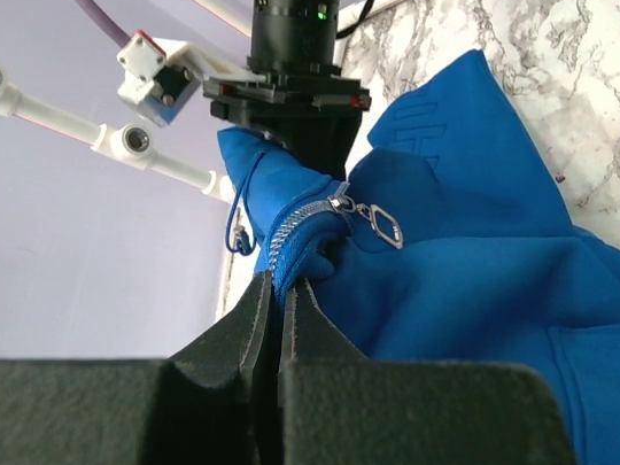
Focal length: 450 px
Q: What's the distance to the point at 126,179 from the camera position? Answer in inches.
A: I'd estimate 30.1 inches.
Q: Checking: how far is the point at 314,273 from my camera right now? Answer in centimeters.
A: Approximately 14.1 centimeters.
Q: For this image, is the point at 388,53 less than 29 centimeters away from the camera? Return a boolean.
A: false
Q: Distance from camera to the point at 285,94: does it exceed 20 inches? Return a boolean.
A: false
